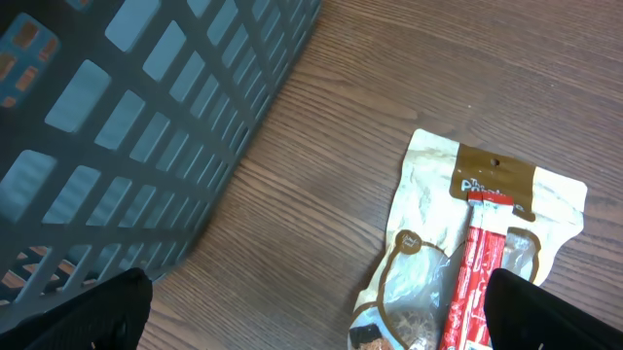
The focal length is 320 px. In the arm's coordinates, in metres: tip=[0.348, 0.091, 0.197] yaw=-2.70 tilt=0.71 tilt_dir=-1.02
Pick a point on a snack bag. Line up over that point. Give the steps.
Snack bag: at (451, 169)
Going straight down, the gripper lands at: (332, 268)
Error right in the image ≈ 0.110 m
Error up in the image ≈ 0.088 m
Image right, in the arm's axes = (cos(yaw), sin(yaw)) = (cos(-2.70), sin(-2.70)) = (-0.904, -0.427)
Image up, in the arm's axes = (-sin(yaw), cos(yaw)) = (0.427, -0.904)
Move = error right · image right + error up · image up = 0.110 · (-0.904, -0.427) + 0.088 · (0.427, -0.904) = (-0.062, -0.127) m
Target = tip + move = (0.348, 0.091) + (-0.062, -0.127) = (0.286, -0.036) m
Distance to move = √((-0.062)² + (-0.127)²) = 0.141 m
Lined up before the move (within 0.02 m)? 0.141 ≥ 0.02, so no
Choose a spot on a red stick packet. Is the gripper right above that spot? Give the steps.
Red stick packet: at (465, 333)
Going straight down, the gripper lands at: (332, 268)
Error right in the image ≈ 0.099 m
Error up in the image ≈ -0.046 m
Image right, in the arm's axes = (cos(yaw), sin(yaw)) = (cos(-2.70), sin(-2.70)) = (-0.904, -0.427)
Image up, in the arm's axes = (-sin(yaw), cos(yaw)) = (0.427, -0.904)
Move = error right · image right + error up · image up = 0.099 · (-0.904, -0.427) + (-0.046) · (0.427, -0.904) = (-0.109, -0.001) m
Target = tip + move = (0.348, 0.091) + (-0.109, -0.001) = (0.239, 0.090) m
Distance to move = √((-0.109)² + (-0.001)²) = 0.109 m
Lined up (within 0.02 m)? 0.109 ≥ 0.02, so no
